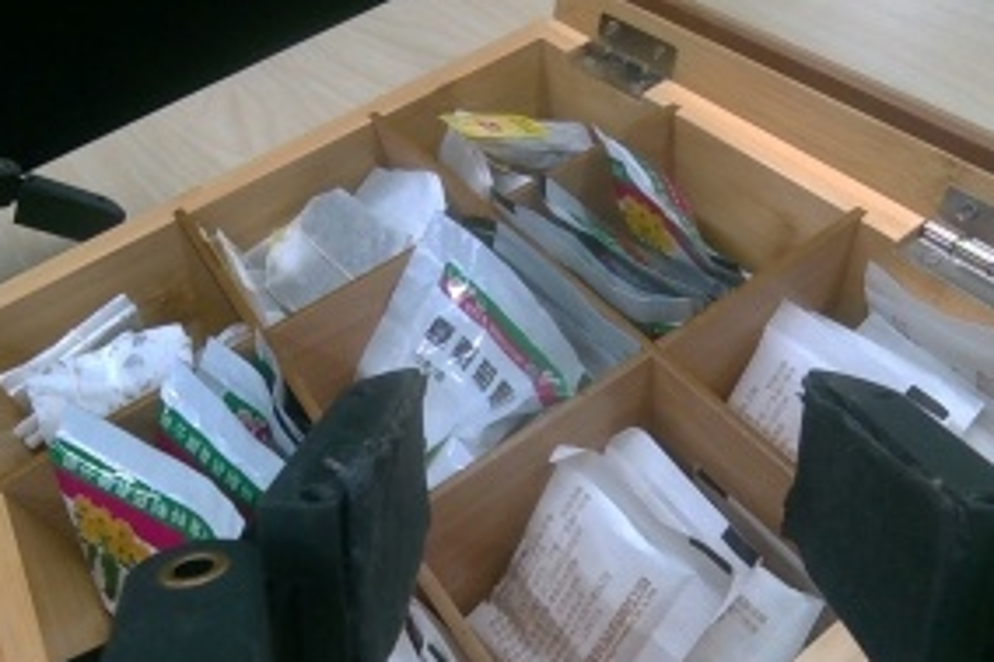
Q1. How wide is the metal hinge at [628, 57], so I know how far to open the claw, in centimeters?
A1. 2 cm

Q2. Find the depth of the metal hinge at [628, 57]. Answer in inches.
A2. 10 in

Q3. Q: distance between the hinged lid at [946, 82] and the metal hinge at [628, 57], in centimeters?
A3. 19 cm

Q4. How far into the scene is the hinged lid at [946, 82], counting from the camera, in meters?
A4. 0.35 m

